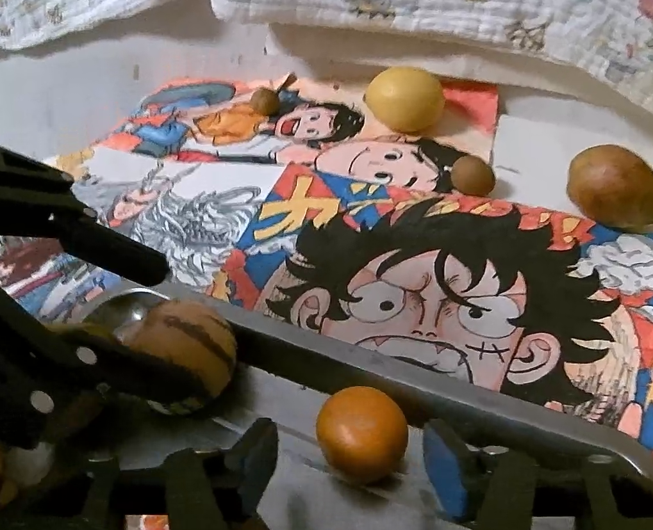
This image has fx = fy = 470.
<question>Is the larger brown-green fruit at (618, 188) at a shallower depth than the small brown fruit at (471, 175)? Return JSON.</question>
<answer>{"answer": true}</answer>
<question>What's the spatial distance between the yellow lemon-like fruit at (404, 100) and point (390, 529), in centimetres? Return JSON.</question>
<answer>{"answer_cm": 30.3}</answer>
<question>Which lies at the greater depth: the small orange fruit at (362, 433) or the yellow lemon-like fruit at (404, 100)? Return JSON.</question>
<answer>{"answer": "yellow lemon-like fruit"}</answer>
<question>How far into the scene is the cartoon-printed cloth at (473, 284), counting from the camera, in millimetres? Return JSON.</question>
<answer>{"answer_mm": 245}</answer>
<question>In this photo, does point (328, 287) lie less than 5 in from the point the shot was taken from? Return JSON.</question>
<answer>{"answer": false}</answer>
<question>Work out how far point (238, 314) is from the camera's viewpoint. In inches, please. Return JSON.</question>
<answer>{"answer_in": 9.0}</answer>
